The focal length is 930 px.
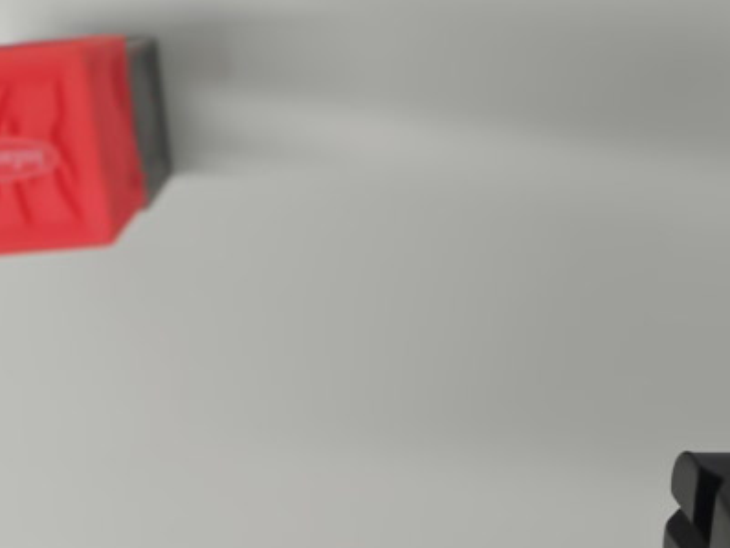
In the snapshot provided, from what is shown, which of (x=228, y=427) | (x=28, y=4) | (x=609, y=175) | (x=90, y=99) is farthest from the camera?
(x=228, y=427)

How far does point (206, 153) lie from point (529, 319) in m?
0.142

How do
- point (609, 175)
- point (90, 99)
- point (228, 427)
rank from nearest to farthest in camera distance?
point (90, 99) < point (609, 175) < point (228, 427)

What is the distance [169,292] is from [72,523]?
0.111m

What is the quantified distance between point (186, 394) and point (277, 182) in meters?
0.096

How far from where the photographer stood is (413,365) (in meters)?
0.376

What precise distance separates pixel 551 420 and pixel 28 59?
0.815ft

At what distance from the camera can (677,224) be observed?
0.362 metres

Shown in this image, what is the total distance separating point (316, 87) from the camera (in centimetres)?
34.2

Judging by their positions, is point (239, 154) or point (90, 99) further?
point (239, 154)

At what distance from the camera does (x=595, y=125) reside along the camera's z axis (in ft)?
1.148

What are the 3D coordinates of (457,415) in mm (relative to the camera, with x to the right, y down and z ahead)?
(37, 57, 382)

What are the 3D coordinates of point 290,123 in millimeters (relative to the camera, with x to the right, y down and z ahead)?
(-28, -57, 346)

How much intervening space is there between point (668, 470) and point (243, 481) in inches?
6.85

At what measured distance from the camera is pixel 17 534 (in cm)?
39.2

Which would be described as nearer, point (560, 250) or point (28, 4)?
point (28, 4)

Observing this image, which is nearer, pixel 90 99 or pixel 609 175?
pixel 90 99

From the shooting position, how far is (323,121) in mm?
346

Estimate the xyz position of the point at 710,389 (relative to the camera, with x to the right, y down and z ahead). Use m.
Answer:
(0.137, 0.046, 0.382)

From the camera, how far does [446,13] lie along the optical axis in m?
0.336

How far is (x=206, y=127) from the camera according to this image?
0.345 meters

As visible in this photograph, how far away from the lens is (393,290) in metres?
0.366

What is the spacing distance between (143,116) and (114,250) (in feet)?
0.232
